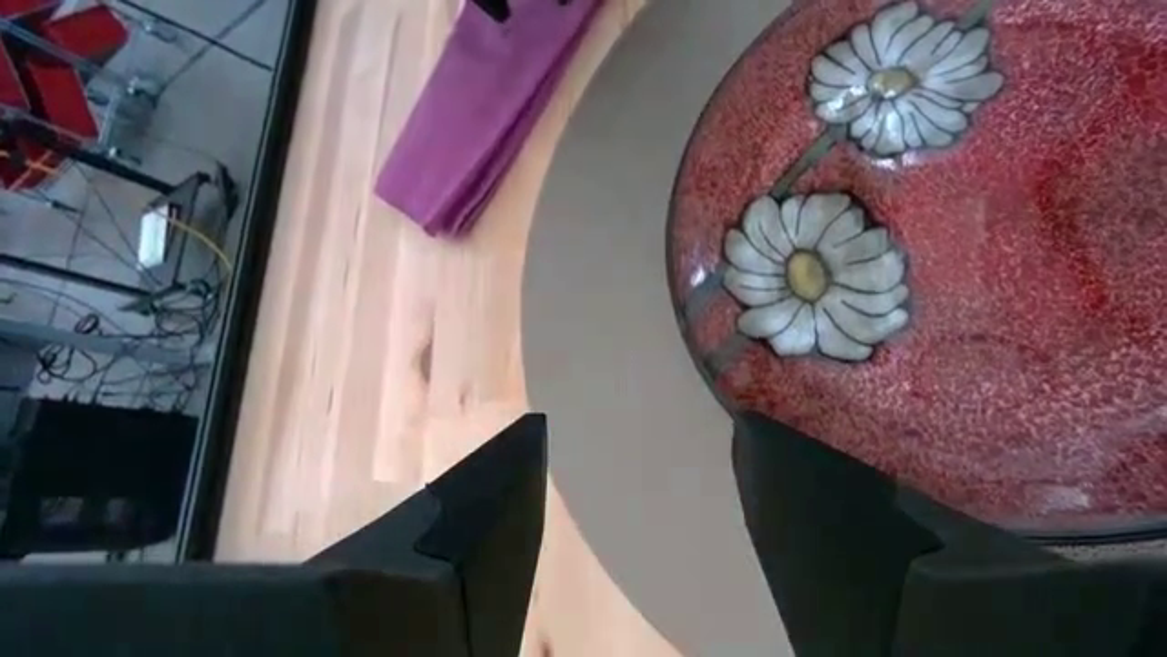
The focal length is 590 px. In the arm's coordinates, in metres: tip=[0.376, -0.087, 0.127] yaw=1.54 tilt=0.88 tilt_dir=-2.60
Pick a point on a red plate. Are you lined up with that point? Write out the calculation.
Red plate: at (967, 112)
Spot straight below the gripper: (809, 491)
Offset right in the picture ~ 0.073 m
Offset up in the picture ~ 0.124 m
Picture right, in the arm's axes = (cos(yaw), sin(yaw)) = (cos(1.54), sin(1.54)) = (0.031, 1.000)
Picture up, in the arm's axes = (-sin(yaw), cos(yaw)) = (-1.000, 0.031)
Move = offset right * picture right + offset up * picture up = 0.073 * (0.031, 1.000) + 0.124 * (-1.000, 0.031) = (-0.122, 0.077) m
Goal = tip + move = (0.376, -0.087) + (-0.122, 0.077) = (0.254, -0.010) m
Length of the move = sqrt((-0.122)**2 + 0.077**2) = 0.144 m
Lined up (within 0.02 m)? 0.144 >= 0.02, so no
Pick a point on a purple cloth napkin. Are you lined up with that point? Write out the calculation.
Purple cloth napkin: at (504, 61)
Spot straight below the gripper: (809, 491)
Offset right in the picture ~ -0.147 m
Offset up in the picture ~ 0.270 m
Picture right, in the arm's axes = (cos(yaw), sin(yaw)) = (cos(1.54), sin(1.54)) = (0.031, 1.000)
Picture up, in the arm's axes = (-sin(yaw), cos(yaw)) = (-1.000, 0.031)
Move = offset right * picture right + offset up * picture up = -0.147 * (0.031, 1.000) + 0.270 * (-1.000, 0.031) = (-0.275, -0.139) m
Goal = tip + move = (0.376, -0.087) + (-0.275, -0.139) = (0.101, -0.226) m
Length of the move = sqrt((-0.275)**2 + (-0.139)**2) = 0.308 m
Lined up (within 0.02 m)? 0.308 >= 0.02, so no
